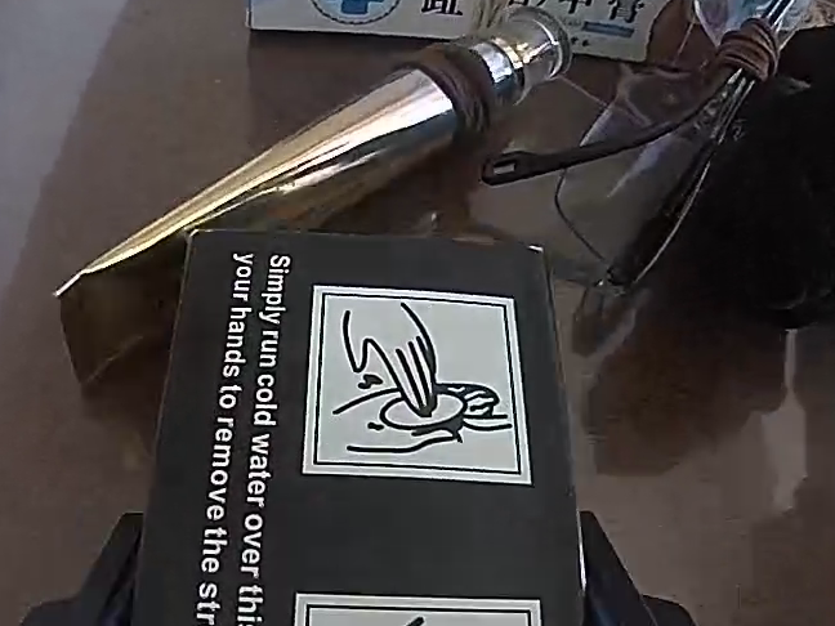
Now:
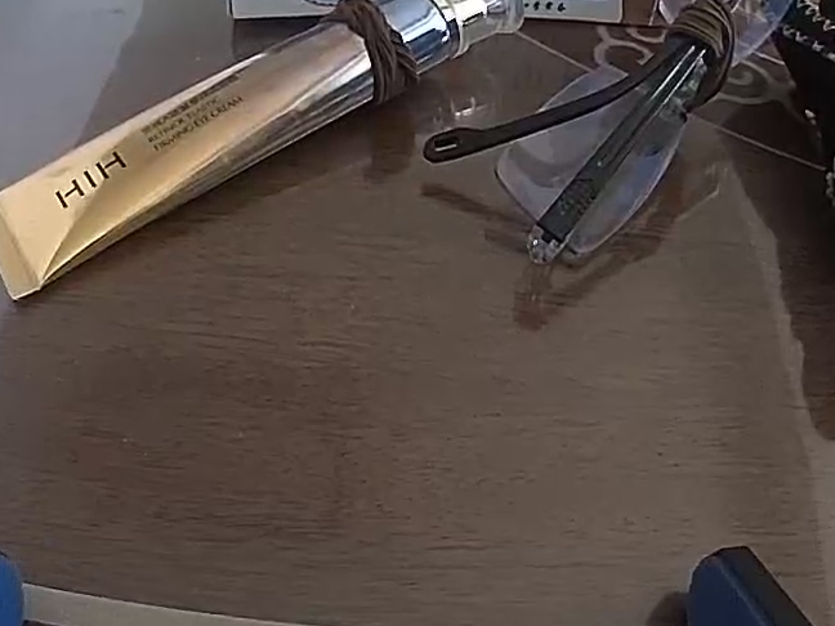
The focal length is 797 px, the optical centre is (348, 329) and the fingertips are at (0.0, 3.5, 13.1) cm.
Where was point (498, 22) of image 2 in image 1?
[547, 69]
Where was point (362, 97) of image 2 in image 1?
[434, 143]
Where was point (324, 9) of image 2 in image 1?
[348, 31]
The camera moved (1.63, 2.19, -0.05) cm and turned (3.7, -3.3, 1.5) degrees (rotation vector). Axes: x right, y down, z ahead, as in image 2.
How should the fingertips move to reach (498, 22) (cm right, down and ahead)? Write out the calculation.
Match in image 1: (547, 69)
Lens distortion: large, but it mostly cancels out here
Without the rotation = (547, 69) rotated by (-3.7, 3.3, -1.5) degrees = (586, 116)
Disparity in y = 116 - 22 = 94 px
Pixels from centre = 116 - 329 = -213 px
Depth = (focal length * move down - pixels from centre * move ahead) / disparity = (797 * 2.19 - (-213) * (-0.05)) / 94 = (1745.43 - 10.65) / 94 = 1734.78 / 94 = 18.5 cm
Right of the camera ≈ 3.7 cm
Down from the camera ≈ -7.6 cm
Offset = (right, down, depth) - fingertips = (3.7, -7.6, 18.5) - (0.0, 3.5, 13.1) = (3.7, -11.1, 5.4) cm
Is that point where the fingertips would close? no
